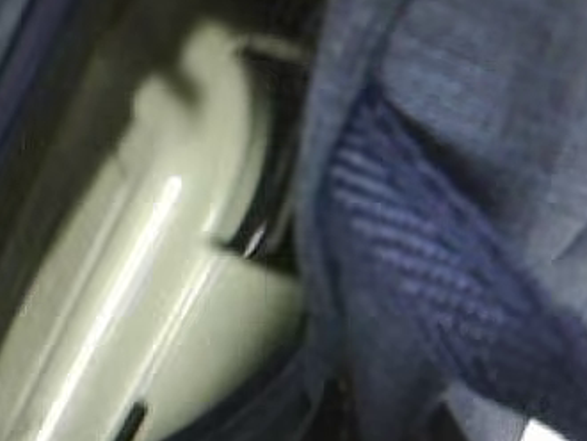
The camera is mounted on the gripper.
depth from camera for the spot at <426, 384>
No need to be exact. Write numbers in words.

Eleven centimetres.

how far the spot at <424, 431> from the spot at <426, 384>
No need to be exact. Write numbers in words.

One centimetre.

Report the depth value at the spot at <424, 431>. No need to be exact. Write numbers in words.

Ten centimetres.

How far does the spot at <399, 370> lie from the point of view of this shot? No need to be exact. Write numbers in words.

Eleven centimetres.

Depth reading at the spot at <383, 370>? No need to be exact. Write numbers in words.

Eleven centimetres.

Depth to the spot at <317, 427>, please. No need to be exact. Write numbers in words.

Ten centimetres.

